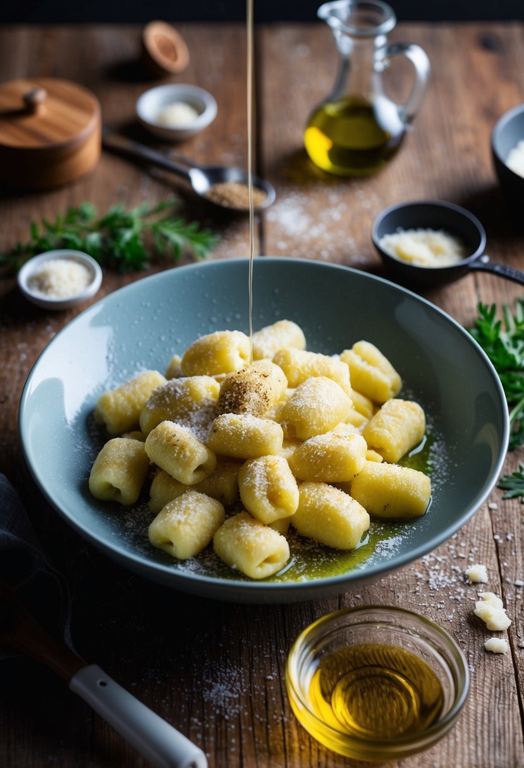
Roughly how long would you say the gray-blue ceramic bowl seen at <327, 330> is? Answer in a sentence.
The longest visible dimension of the gray-blue ceramic bowl seen at <327, 330> is 0.272 meters.

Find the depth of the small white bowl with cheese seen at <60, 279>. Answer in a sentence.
The small white bowl with cheese seen at <60, 279> lies at roughly 0.856 meters from the camera.

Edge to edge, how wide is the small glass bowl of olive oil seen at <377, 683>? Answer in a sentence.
For the small glass bowl of olive oil seen at <377, 683>, the width is 0.086 meters.

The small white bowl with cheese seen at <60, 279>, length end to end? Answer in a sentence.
Physically, the small white bowl with cheese seen at <60, 279> is about 0.054 meters in length.

